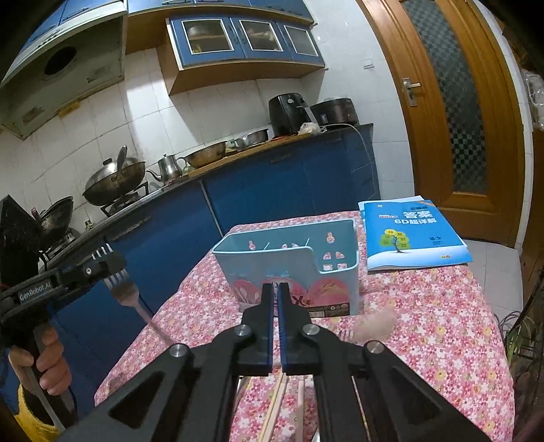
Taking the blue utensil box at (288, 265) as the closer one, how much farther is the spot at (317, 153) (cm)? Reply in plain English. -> From the camera, the spot at (317, 153) is more distant than the blue utensil box at (288, 265) by 73.2cm.
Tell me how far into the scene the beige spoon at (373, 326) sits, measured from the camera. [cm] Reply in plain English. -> The beige spoon at (373, 326) has a depth from the camera of 21.6cm.
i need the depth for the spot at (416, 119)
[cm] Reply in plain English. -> The image puts the spot at (416, 119) at a depth of 86.1cm.
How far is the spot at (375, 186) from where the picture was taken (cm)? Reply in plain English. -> Seen from the camera, the spot at (375, 186) lies at a depth of 137.8cm.
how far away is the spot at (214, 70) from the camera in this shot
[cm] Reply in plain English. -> The camera depth at the spot at (214, 70) is 81.7cm.
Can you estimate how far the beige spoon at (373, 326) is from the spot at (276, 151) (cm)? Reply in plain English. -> The actual distance between the spot at (276, 151) and the beige spoon at (373, 326) is close to 77.3cm.
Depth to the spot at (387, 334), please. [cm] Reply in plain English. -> The spot at (387, 334) appears at a camera distance of 19.8cm.
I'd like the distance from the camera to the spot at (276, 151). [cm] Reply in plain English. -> The z-distance from the camera to the spot at (276, 151) is 82.3cm.
